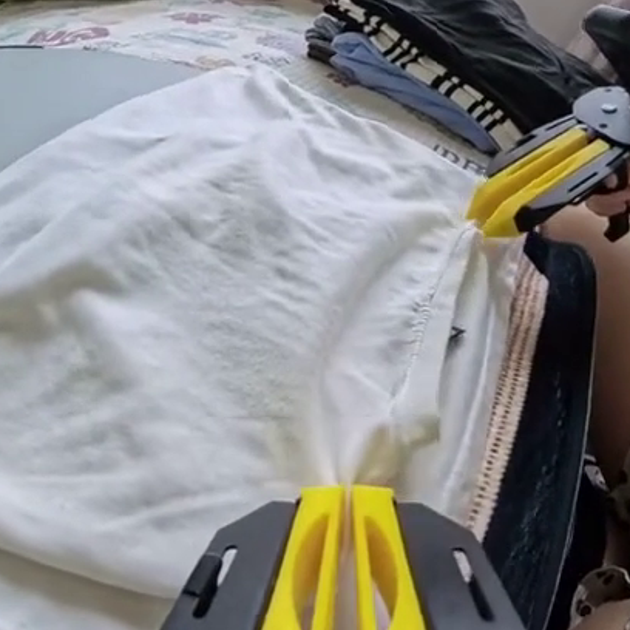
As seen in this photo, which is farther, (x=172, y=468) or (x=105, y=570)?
(x=172, y=468)

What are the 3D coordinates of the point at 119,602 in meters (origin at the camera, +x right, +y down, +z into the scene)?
(-0.113, 0.147, 0.187)

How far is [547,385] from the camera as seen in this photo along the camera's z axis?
0.381 metres

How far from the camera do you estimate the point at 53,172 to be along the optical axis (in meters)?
0.388

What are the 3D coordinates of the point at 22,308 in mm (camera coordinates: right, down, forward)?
(-201, -20, 274)

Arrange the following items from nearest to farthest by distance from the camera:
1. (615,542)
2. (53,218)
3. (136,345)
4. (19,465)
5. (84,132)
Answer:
(19,465) < (136,345) < (53,218) < (84,132) < (615,542)

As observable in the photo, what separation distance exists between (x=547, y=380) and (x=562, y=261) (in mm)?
242

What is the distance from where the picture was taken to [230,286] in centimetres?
33.0

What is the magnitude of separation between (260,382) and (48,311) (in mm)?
158

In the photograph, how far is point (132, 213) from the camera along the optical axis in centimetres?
33.6

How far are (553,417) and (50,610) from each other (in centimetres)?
41.2

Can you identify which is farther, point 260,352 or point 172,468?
point 260,352

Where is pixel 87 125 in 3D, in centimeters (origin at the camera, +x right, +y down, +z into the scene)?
(-25.3, -23.5, 46.2)

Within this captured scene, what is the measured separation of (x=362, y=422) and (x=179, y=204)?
0.230m

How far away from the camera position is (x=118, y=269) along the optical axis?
12.13 inches

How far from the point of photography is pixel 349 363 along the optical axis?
0.326 m

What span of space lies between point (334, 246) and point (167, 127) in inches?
10.14

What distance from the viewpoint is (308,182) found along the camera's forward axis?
44.2 centimetres

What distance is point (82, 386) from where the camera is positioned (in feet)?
0.840

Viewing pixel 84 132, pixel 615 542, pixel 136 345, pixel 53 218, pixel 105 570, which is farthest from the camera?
pixel 615 542

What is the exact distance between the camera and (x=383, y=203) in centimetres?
46.7

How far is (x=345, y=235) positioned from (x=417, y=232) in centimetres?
11.6
